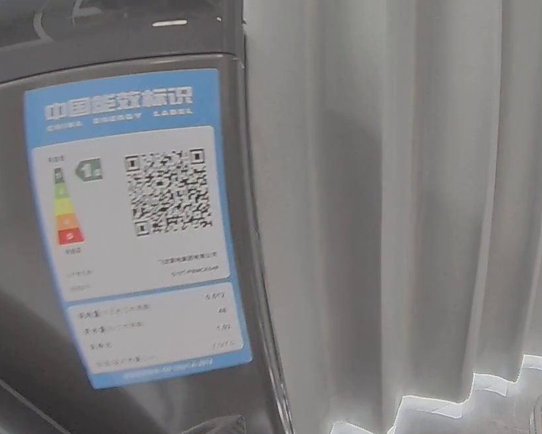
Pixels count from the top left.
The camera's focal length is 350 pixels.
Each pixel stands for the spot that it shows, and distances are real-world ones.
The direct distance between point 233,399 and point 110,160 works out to 10.3 cm.
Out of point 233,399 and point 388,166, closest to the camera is point 233,399.
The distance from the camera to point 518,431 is 58.0 cm.
